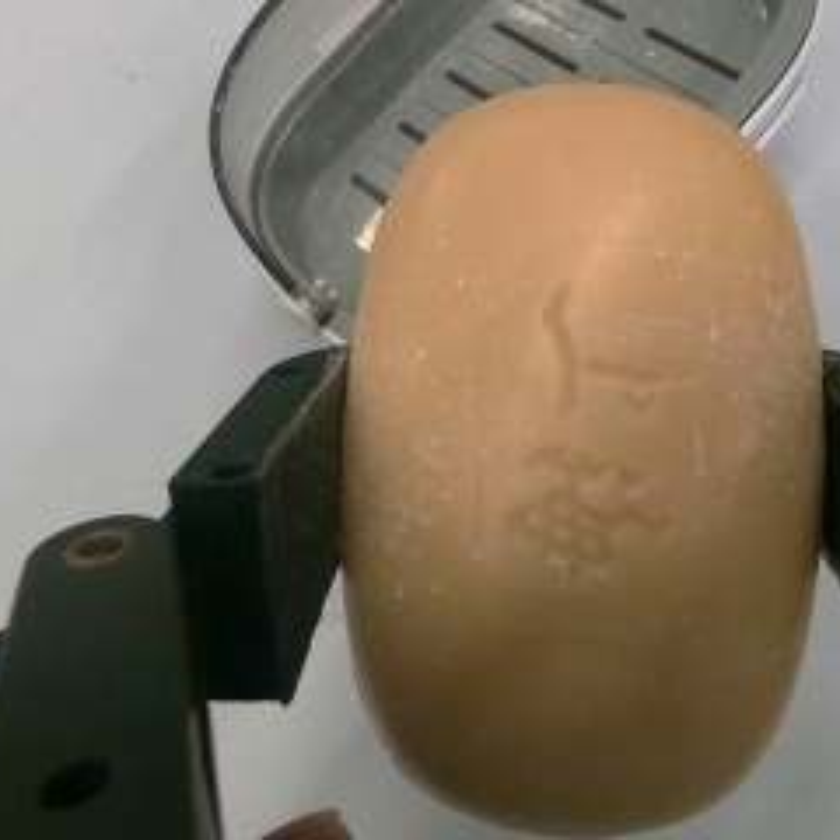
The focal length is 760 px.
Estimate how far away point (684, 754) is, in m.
0.079
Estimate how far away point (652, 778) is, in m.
0.079
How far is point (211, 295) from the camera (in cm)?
19.6
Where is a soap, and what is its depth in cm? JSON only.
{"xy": [582, 418], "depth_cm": 7.6}
